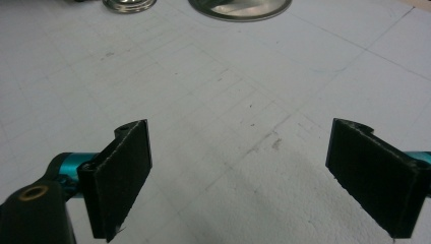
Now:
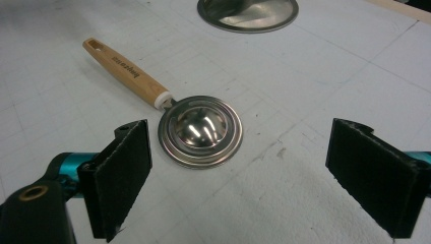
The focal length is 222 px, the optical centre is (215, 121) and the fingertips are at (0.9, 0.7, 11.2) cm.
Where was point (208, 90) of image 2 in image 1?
[200, 81]
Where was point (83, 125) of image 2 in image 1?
[68, 120]
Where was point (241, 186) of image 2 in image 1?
[235, 179]
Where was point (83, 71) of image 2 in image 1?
[68, 64]
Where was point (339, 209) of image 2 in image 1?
[337, 201]
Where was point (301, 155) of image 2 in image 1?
[297, 145]
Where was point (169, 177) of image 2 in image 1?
[160, 172]
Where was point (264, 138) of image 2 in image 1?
[259, 129]
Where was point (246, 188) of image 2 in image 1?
[240, 182]
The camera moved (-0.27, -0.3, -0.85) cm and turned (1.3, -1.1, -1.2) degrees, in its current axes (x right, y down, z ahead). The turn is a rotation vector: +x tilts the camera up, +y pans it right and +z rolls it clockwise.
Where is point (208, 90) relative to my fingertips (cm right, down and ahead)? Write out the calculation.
Match in image 1: (200, 81)
Lens distortion: small
With the camera's turn undone = (200, 81) rotated by (-1.3, 1.1, 1.2) degrees = (205, 86)
Parallax in y = 86 − 90 = -4 px, too small to triangulate
Depth ≈ 22.2 cm
Right of the camera = (x − centre x) × depth ÷ focal length = (208 − 215) × 22.2 ÷ 222 = -0.7 cm
Down from the camera = (y − centre y) × depth ÷ focal length = (90 − 121) × 22.2 ÷ 222 = -3.1 cm
From the fingertips = (right, down, depth) − fingertips = (-0.7, -3.1, 22.2) − (0.9, 0.7, 11.2) = (-1.6, -3.8, 11.0) cm
Would closing now pinch that exact spot? no
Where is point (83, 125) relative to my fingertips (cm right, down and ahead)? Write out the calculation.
Match in image 1: (68, 120)
Lens distortion: small
With the camera's turn undone = (68, 120) rotated by (-1.3, 1.1, 1.2) degrees = (74, 122)
Parallax in x = 74 − 83 = -9 px, too small to triangulate
Depth ≈ 19.9 cm
Right of the camera = (x − centre x) × depth ÷ focal length = (83 − 215) × 19.9 ÷ 222 = -11.8 cm
Down from the camera = (y − centre y) × depth ÷ focal length = (125 − 121) × 19.9 ÷ 222 = 0.4 cm
From the fingertips = (right, down, depth) − fingertips = (-11.8, 0.4, 19.9) − (0.9, 0.7, 11.2) = (-12.7, -0.3, 8.7) cm
Would closing now pinch that exact spot? no
